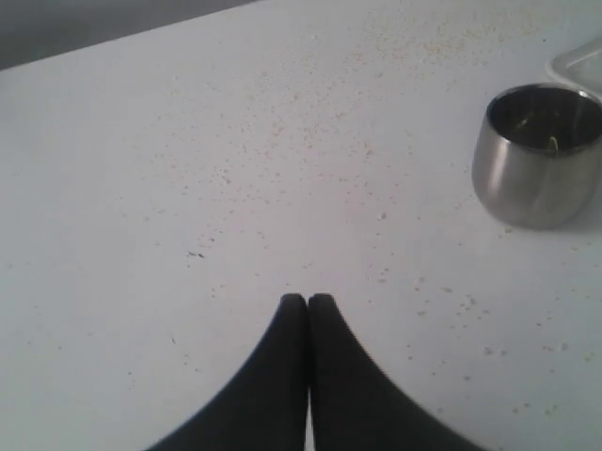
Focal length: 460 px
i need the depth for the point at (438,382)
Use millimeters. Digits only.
251
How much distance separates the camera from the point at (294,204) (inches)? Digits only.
14.4
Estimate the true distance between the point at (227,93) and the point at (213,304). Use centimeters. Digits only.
26.4
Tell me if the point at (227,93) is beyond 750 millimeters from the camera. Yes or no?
no
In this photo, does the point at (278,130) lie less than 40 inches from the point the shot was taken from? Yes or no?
yes
